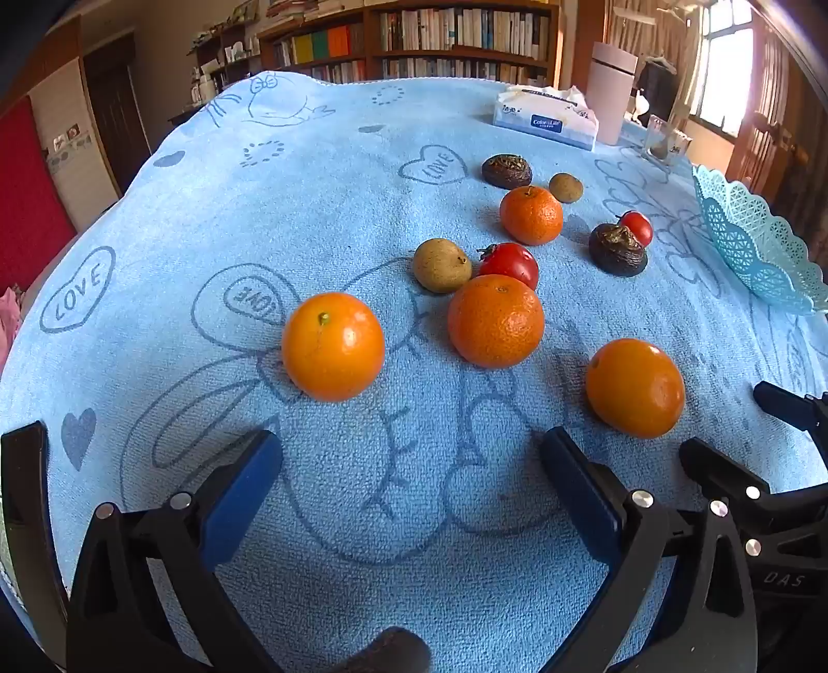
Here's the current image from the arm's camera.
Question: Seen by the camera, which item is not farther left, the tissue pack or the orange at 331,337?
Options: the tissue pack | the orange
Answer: the tissue pack

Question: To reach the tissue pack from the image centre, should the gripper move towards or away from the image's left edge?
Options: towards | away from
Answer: away from

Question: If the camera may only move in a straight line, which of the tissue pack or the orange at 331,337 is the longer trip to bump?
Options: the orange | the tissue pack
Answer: the tissue pack

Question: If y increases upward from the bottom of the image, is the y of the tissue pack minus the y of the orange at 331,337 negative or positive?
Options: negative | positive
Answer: positive

